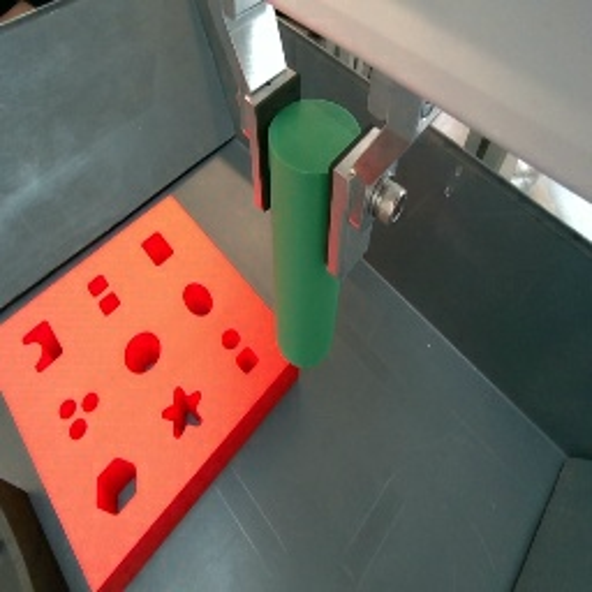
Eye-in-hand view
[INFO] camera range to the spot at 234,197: 52.6 centimetres.
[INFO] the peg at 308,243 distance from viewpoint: 14.0 centimetres.
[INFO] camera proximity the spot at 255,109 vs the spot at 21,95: The spot at 255,109.
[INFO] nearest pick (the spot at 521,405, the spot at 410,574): The spot at 410,574.
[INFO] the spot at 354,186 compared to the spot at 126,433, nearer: The spot at 354,186.
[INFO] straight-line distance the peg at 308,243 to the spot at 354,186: 3.2 centimetres.
